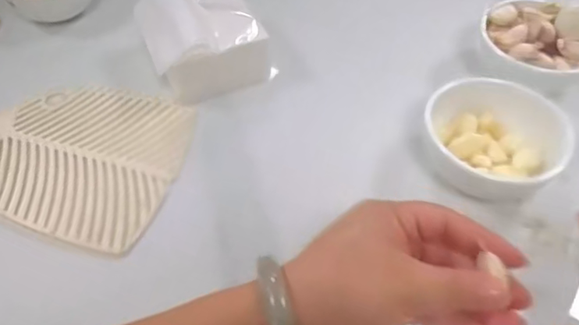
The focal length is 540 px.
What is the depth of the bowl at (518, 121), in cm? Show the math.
Edges: (423, 139), (575, 139)
Real size ≈ 11.1 cm
Apparent size = 575 − 423 = 152 px
Distance from the camera = focal length × real size ÷ apparent size = 540 × 11.1 ÷ 152 = 39.4 cm
